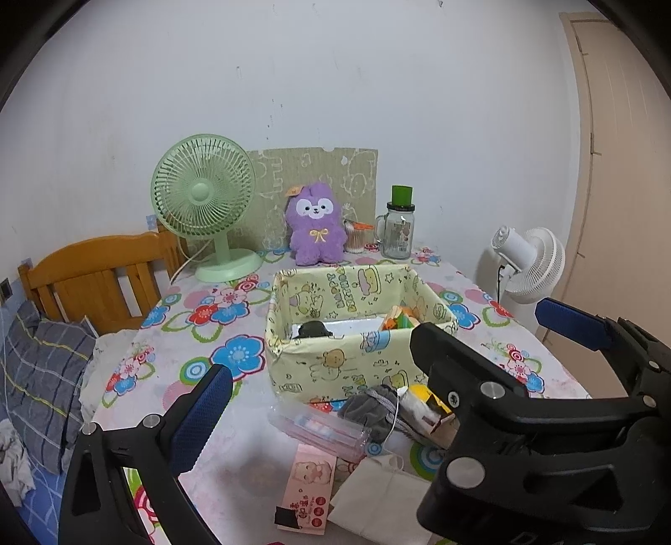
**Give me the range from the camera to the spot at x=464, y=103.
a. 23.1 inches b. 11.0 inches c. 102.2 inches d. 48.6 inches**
a

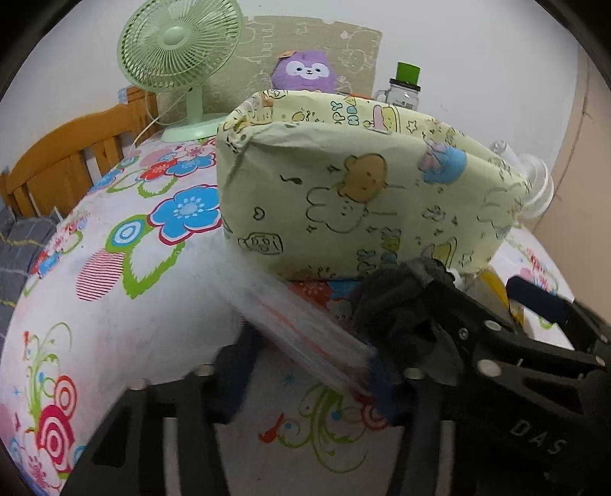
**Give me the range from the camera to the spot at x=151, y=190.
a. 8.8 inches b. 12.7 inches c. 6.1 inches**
a

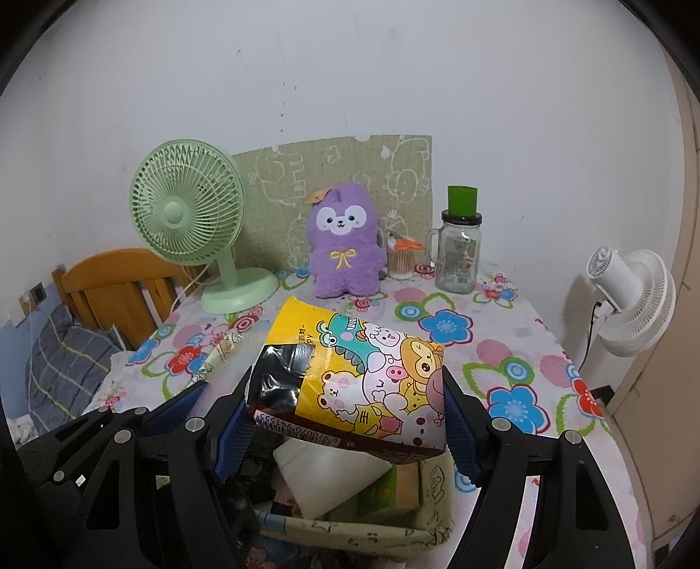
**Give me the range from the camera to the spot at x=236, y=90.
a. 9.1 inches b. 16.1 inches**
b

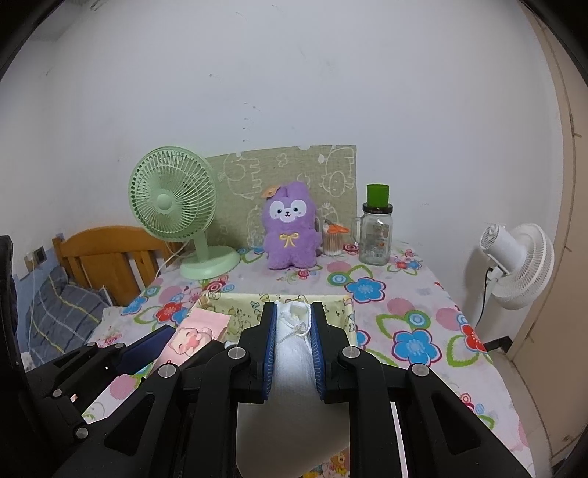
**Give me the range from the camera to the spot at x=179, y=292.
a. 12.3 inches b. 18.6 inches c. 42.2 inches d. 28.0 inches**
b

